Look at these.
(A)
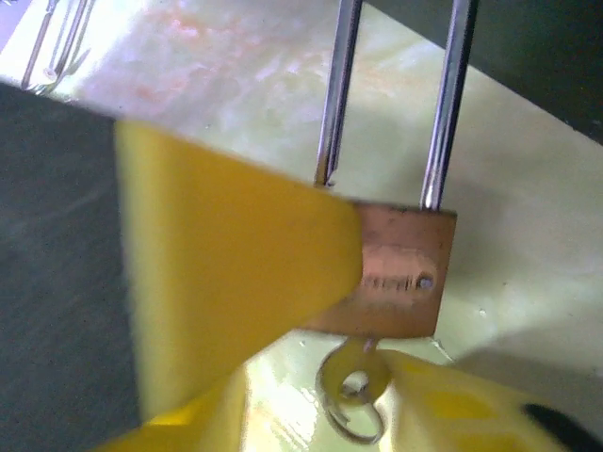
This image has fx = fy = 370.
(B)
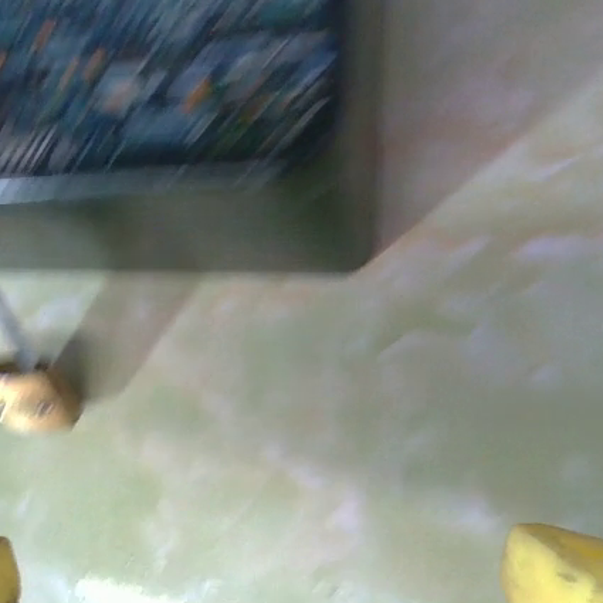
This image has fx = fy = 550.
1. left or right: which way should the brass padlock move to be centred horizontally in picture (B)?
right
